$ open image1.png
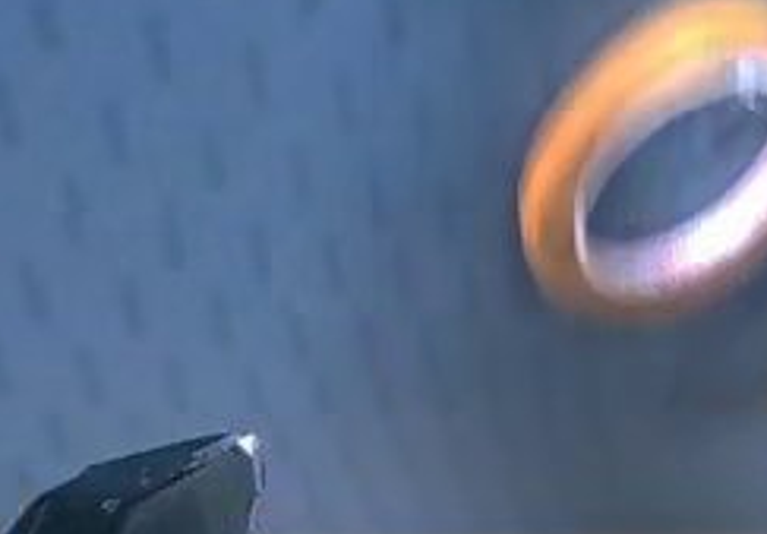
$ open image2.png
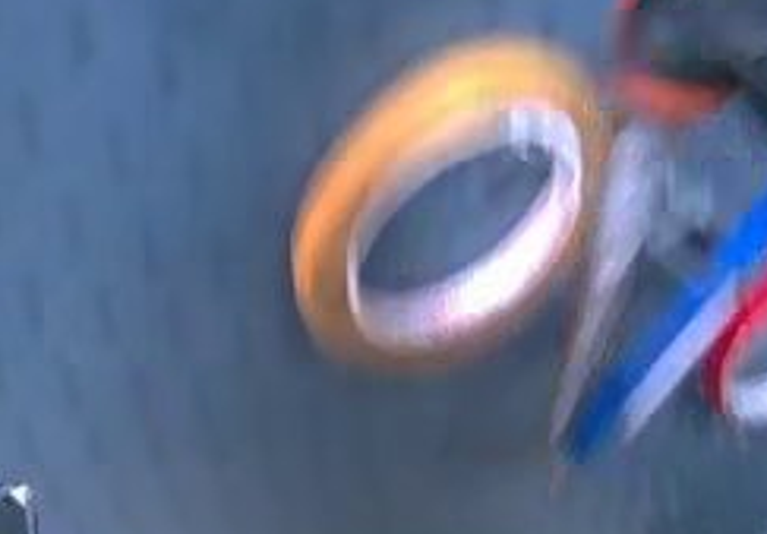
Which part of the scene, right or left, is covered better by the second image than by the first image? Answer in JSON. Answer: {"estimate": "right"}
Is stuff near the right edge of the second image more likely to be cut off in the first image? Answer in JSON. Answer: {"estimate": "yes"}
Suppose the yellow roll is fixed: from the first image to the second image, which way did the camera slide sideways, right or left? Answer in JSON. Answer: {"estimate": "right"}
